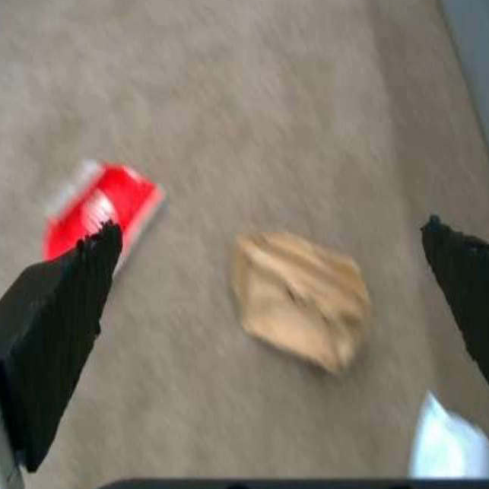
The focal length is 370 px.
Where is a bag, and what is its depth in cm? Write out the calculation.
Pixel: (300, 299)
Endpoints: (230, 269), (365, 325)
Apparent size = sqrt((365 - 230)^2 + (325 - 269)^2) = 146 px
True size ≈ 15.9 cm
Depth = focal length * true size / apparent size = 370 * 15.9 / 146 = 40.3 cm
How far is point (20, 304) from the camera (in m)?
0.082
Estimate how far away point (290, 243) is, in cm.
42.6
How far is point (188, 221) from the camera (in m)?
0.506
